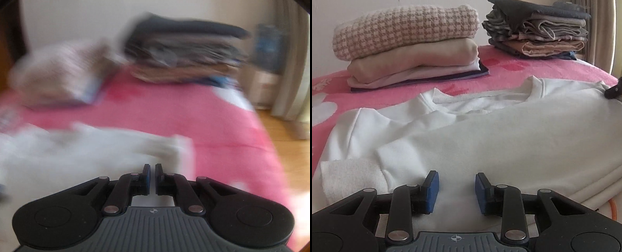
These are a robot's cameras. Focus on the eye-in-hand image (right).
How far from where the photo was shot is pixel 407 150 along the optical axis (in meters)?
0.166

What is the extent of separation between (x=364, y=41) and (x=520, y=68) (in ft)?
1.045

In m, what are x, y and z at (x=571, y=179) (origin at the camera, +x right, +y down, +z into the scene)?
(0.085, 0.042, 0.140)

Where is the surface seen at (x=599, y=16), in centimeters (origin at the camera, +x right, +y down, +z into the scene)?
(94.7, -78.1, 101.1)

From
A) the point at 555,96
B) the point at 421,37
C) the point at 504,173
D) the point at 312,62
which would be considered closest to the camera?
the point at 504,173

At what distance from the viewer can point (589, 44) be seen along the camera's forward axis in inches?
46.16

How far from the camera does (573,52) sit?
49.2 centimetres

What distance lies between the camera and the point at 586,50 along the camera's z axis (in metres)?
1.216

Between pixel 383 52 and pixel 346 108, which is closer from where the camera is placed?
pixel 346 108

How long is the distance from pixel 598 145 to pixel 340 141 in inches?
10.58

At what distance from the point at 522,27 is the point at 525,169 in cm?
36.7

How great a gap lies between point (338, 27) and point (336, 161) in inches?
12.03

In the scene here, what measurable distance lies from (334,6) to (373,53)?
41.98 inches

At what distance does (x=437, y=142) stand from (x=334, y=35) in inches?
11.94

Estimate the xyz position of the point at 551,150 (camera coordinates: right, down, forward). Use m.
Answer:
(0.079, 0.022, 0.171)

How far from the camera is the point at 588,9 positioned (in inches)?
41.61

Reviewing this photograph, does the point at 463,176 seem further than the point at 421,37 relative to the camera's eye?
No

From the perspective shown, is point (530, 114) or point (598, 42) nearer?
point (530, 114)

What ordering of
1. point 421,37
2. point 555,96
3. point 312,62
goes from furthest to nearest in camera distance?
point 312,62 > point 421,37 > point 555,96

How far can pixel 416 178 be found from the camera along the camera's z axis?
142 millimetres

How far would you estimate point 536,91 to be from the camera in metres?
0.285

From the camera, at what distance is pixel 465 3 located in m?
1.123

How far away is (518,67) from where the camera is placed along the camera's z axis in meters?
0.414
